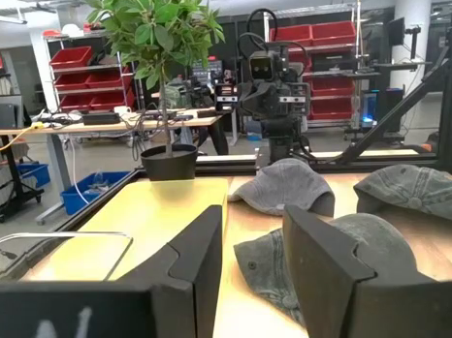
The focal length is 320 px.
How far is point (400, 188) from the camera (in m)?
0.477
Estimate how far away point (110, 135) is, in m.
2.376
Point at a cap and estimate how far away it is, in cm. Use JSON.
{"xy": [411, 187], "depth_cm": 46.9}
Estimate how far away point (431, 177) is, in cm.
46.3
